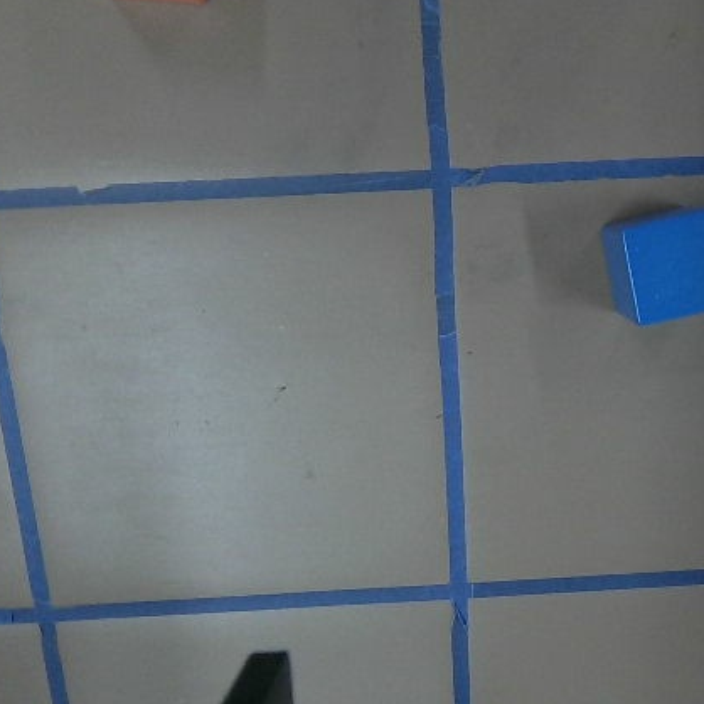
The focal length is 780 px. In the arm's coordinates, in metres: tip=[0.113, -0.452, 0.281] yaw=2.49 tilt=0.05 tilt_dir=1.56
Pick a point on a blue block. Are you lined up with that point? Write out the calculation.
Blue block: pixel (667, 263)
Where the gripper would land: (472, 407)
Offset right in the image ≈ 0.094 m
Offset up in the image ≈ 0.078 m
Image right, in the arm's axes = (cos(yaw), sin(yaw)) = (cos(2.49), sin(2.49)) = (-0.795, 0.606)
Image up, in the arm's axes = (-sin(yaw), cos(yaw)) = (-0.606, -0.795)
Move = offset right × image right + offset up × image up = 0.094 × (-0.795, 0.606) + 0.078 × (-0.606, -0.795) = (-0.122, -0.005) m
Target = tip + move = (0.113, -0.452) + (-0.122, -0.005) = (-0.009, -0.457) m
Distance to move = √((-0.122)² + (-0.005)²) = 0.122 m
Lined up (within 0.02 m)? 0.122 ≥ 0.02, so no
